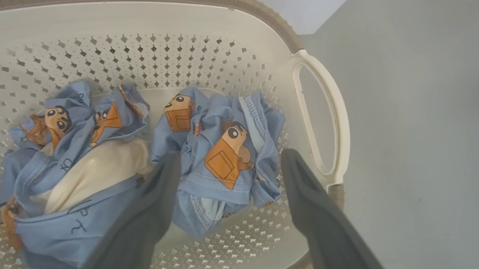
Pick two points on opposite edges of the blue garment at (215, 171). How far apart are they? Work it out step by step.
Physical size ≈ 11.6 cm
Edges: (212, 228), (220, 94)
Size in pixels = sqrt((220 - 212)^2 + (228 - 94)^2) = 134 px
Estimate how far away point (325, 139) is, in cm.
21.0
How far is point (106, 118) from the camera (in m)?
0.230
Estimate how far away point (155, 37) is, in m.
0.237
